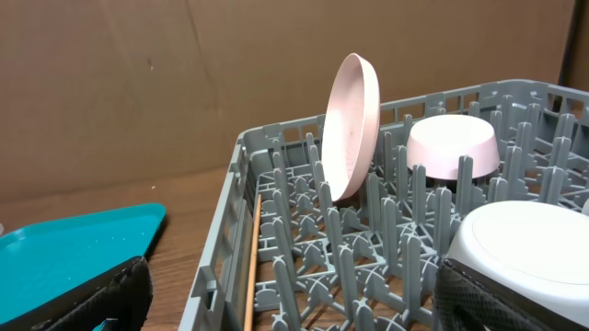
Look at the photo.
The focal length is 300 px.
Operator: What's the length of the vector from the pegs located at (386, 221) to the point at (474, 248)?
[1] 16.3 cm [2] 8.8 cm [3] 4.7 cm
Robot: [2]
Operator: Hey, which is nearer the camera, the pegs located at (386, 221) or the point at (566, 77)?
[1] the pegs located at (386, 221) [2] the point at (566, 77)
Robot: [1]
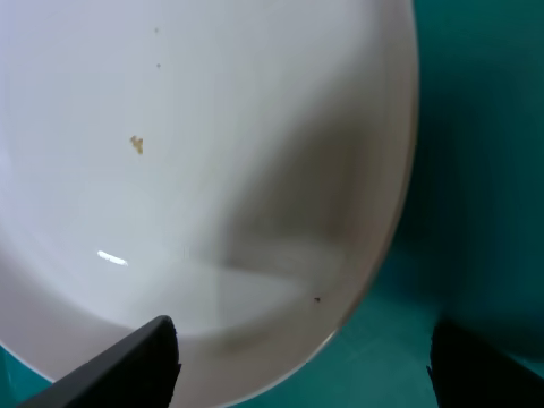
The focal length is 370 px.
Operator: What's the length of the vector from the plate located at (169, 170) to the point at (473, 253)?
[1] 20.1 cm [2] 9.3 cm [3] 13.7 cm [4] 29.6 cm
Robot: [2]
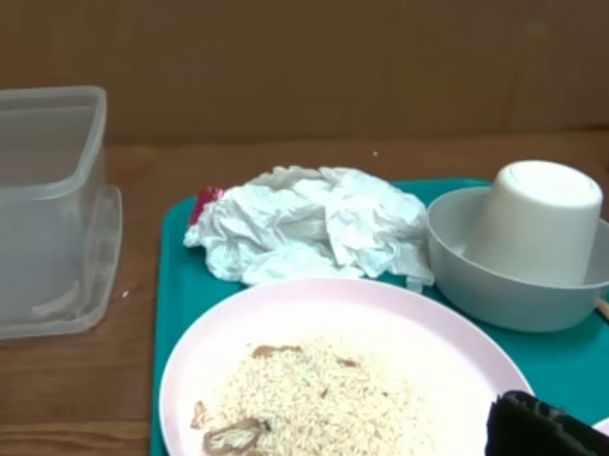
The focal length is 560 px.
Operator: What's the length of the vector from the point at (182, 197) to the point at (549, 381)?
[1] 8.9 cm [2] 4.7 cm [3] 31.7 cm [4] 16.8 cm
Robot: [3]
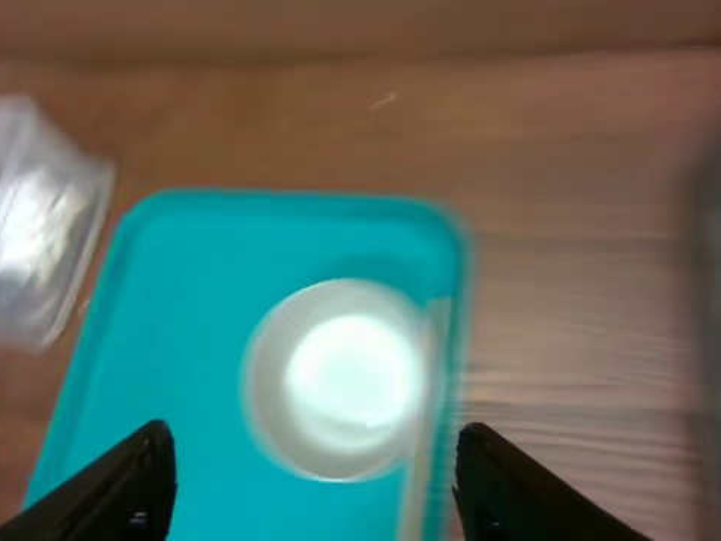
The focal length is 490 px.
Operator: What's the length of the vector from the blurred bowl located at (340, 380) to the point at (17, 126)?
[1] 32.7 cm [2] 17.2 cm [3] 9.1 cm [4] 4.8 cm
Robot: [1]
